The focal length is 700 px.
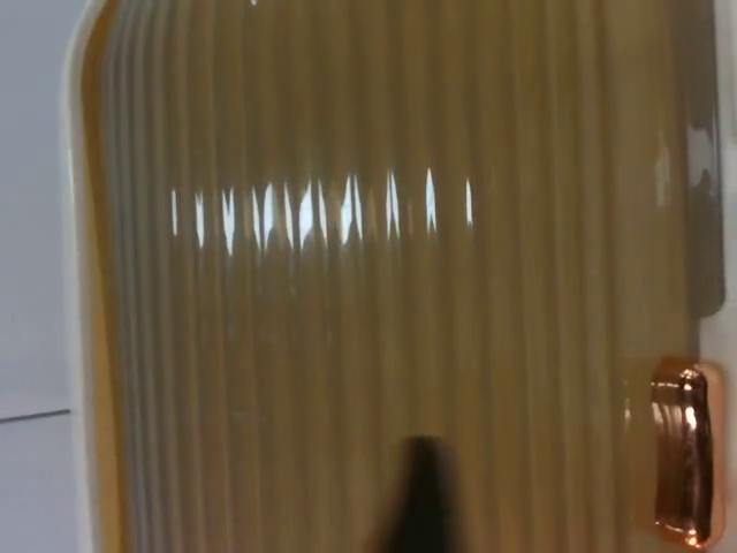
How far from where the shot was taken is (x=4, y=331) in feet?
1.500

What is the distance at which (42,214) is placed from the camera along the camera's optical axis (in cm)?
46.8

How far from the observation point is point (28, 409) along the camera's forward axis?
466 millimetres

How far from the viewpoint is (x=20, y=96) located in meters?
0.458

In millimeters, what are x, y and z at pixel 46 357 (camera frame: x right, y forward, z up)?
(-216, 472, -45)

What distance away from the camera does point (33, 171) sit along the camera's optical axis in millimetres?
465

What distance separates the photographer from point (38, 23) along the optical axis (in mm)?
463

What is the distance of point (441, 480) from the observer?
10.2cm

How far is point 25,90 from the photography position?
1.509 feet

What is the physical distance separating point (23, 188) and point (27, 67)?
78mm

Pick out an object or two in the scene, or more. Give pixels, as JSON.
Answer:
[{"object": "lid", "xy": [381, 288]}, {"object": "shiny copper-coloured handle", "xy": [682, 455]}]

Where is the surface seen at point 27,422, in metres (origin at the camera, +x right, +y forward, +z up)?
(-0.226, 0.466, -0.087)

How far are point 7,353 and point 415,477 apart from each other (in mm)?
429
